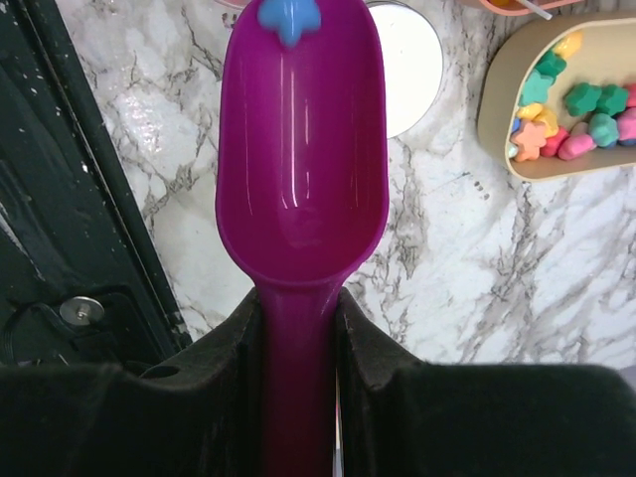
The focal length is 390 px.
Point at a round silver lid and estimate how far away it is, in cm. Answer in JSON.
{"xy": [402, 65], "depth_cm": 24.2}
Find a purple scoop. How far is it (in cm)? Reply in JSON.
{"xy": [298, 149], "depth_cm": 14.9}
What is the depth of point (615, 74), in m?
0.285
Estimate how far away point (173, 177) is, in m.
0.260
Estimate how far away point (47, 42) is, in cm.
20.3
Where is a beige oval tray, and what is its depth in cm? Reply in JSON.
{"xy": [596, 62], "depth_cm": 27.6}
